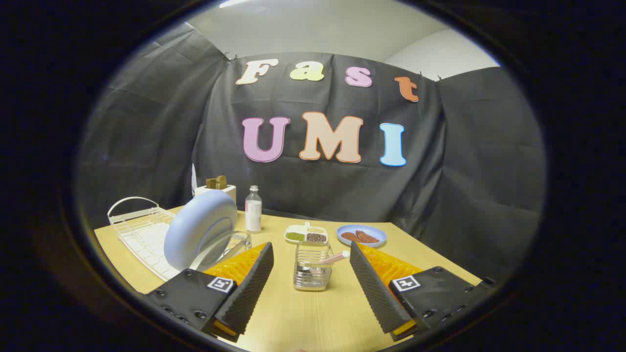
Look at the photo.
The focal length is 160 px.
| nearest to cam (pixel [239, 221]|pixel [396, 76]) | pixel [239, 221] |
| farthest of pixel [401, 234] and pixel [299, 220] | pixel [299, 220] |
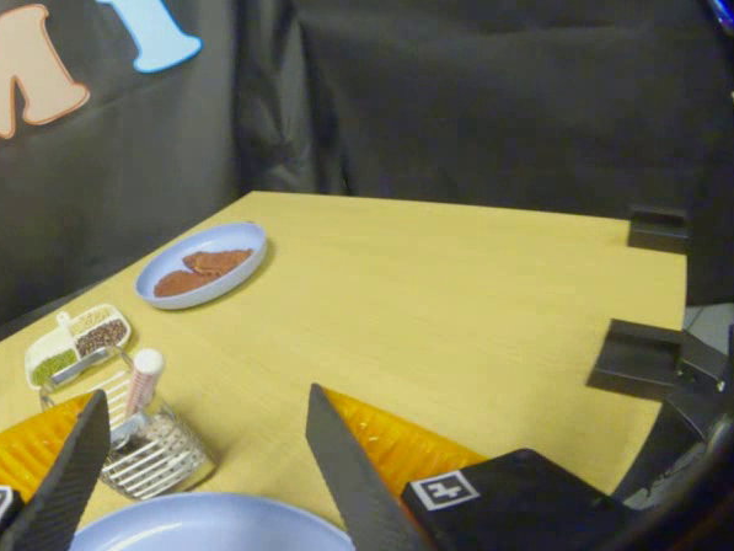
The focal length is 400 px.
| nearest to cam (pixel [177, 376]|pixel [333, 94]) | pixel [177, 376] |
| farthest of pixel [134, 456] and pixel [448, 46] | pixel [448, 46] |
